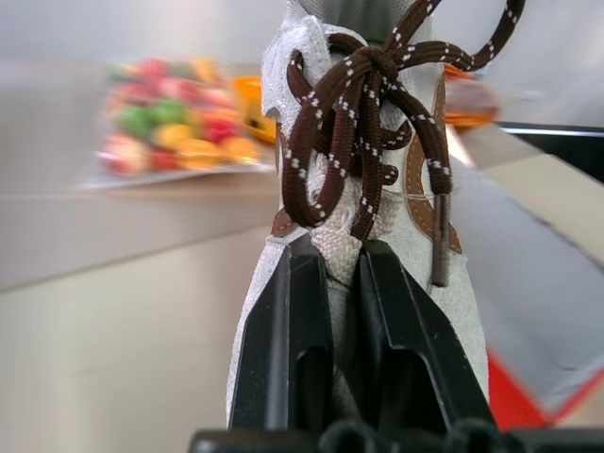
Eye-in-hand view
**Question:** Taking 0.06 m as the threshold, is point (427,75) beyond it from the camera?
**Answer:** yes

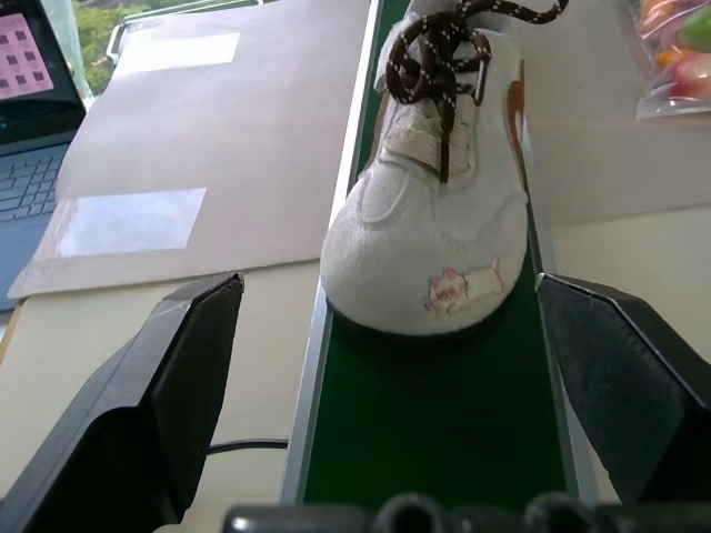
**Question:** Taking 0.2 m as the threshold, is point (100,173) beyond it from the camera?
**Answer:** yes

